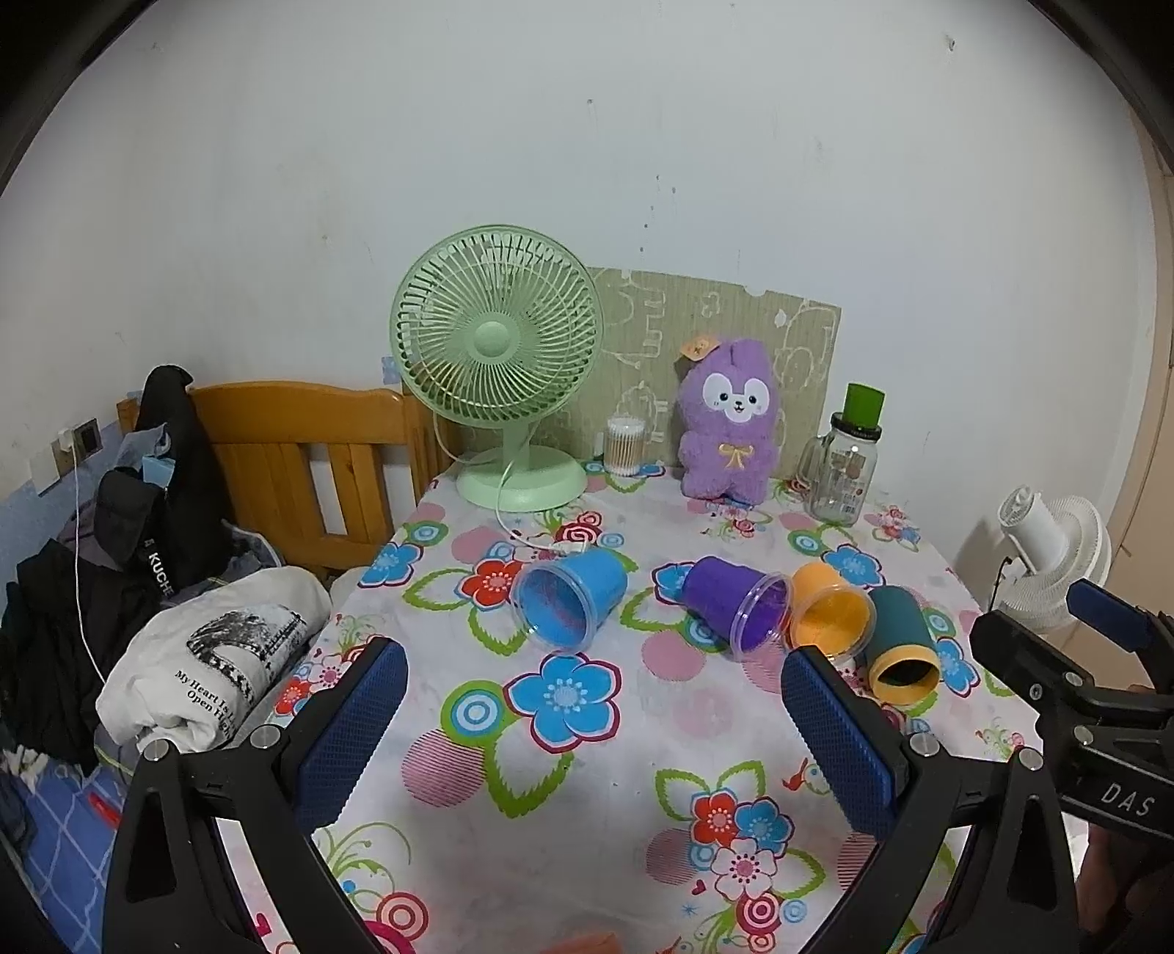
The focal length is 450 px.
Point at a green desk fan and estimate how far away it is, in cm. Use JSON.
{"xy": [495, 316], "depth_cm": 39.3}
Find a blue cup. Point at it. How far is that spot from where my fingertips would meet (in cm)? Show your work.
Where the fingertips would meet: pixel (590, 629), depth ~ 13.1 cm
Blue cup: pixel (593, 581), depth ~ 34.6 cm
Ahead = object depth - fingertip depth = 34.6 - 13.1 = 21.5 cm
Right of the fingertips ~ 0.2 cm
Down from the fingertips ~ 1.9 cm
Straight-line distance = sqrt(ahead**2 + right**2 + down**2) = sqrt(21.5**2 + 0.2**2 + 1.9**2) = 21.6 cm
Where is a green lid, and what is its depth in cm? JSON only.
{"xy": [862, 402], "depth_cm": 48.5}
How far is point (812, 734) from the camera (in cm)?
8.8
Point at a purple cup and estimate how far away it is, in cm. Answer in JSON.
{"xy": [743, 604], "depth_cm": 32.6}
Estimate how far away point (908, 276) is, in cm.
50.5
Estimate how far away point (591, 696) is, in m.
0.32
